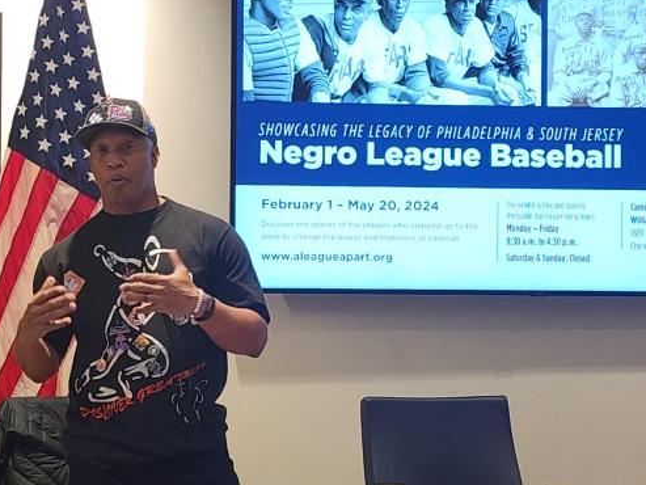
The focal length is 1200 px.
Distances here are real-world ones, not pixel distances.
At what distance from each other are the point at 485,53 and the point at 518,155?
381mm

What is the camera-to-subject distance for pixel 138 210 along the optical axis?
2.90 meters

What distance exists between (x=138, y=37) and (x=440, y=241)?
1297 millimetres

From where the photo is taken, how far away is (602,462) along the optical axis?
4.40 m

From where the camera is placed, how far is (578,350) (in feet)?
14.5

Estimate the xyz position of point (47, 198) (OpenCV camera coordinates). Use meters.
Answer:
(-0.93, -0.15, 4.06)

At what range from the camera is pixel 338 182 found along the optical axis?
13.8 ft

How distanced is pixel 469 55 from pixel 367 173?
0.56 meters

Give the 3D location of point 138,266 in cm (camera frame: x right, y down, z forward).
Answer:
(-43, 6, 281)

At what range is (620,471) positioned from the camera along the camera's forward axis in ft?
14.4

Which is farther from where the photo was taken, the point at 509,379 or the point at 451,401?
the point at 509,379

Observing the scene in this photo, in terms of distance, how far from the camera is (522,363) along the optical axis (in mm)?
4374

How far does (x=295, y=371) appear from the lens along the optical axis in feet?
14.0

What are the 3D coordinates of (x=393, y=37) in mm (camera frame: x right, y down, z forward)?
(249, -721, 4241)

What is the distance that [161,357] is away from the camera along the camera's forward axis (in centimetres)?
273

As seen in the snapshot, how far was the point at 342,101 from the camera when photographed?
13.8ft

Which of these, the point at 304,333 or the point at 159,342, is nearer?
the point at 159,342

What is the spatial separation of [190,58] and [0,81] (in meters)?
0.68

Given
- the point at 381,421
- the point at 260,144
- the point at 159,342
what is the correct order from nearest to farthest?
the point at 159,342, the point at 381,421, the point at 260,144

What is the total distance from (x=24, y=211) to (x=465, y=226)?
5.02 ft

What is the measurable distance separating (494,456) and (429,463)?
7.4 inches

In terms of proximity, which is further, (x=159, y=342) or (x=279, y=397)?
(x=279, y=397)

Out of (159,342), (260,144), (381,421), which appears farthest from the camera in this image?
(260,144)
